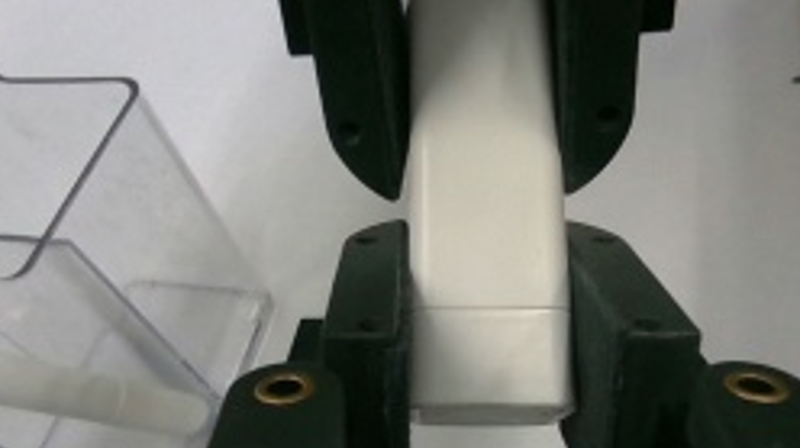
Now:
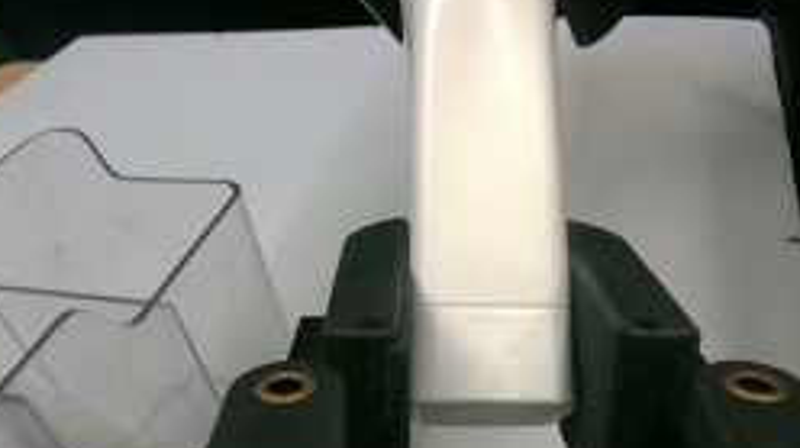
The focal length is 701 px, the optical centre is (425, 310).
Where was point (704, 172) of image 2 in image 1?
out of view
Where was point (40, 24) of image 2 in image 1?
out of view
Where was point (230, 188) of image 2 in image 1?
[126, 87]
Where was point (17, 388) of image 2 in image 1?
out of view
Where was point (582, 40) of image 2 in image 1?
moved
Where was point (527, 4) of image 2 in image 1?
out of view
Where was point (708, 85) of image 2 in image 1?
out of view
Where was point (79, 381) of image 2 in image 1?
out of view
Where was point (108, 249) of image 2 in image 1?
[13, 161]
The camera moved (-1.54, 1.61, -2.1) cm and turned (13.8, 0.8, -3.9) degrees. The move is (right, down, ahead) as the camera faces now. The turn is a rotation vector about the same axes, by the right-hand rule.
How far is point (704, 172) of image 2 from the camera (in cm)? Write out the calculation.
In image 1: out of view, so can't triangulate
Depth by eye: about 30.9 cm
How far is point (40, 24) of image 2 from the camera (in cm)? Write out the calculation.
In image 1: out of view, so can't triangulate
Depth by eye: about 118.1 cm
